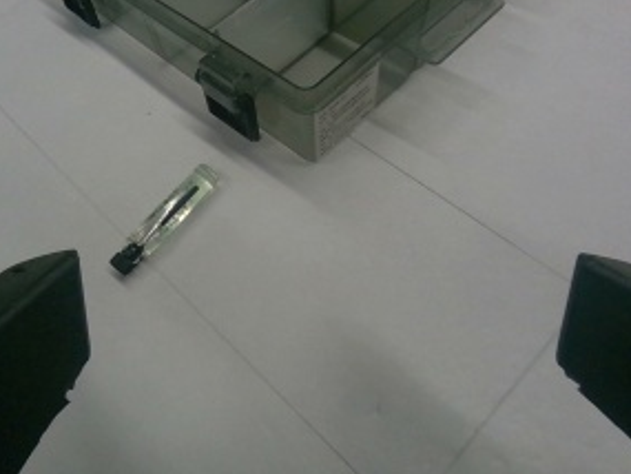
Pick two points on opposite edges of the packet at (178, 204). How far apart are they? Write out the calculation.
Physical size ≈ 5.4 cm
Edge pixels: (115, 268), (214, 169)
Size in pixels = √((214 − 115)² + (268 − 169)²) = 140 px
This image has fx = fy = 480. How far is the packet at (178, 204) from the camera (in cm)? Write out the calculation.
Depth = focal length × physical size / size in pixels = 480 × 5.4 / 140 = 18.5 cm
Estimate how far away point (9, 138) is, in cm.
21.9
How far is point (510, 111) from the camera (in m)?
0.194
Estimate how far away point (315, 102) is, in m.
0.157
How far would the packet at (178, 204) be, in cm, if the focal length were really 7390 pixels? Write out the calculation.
Depth = focal length × physical size / size in pixels = 7390 × 5.4 / 140 = 285.0 cm
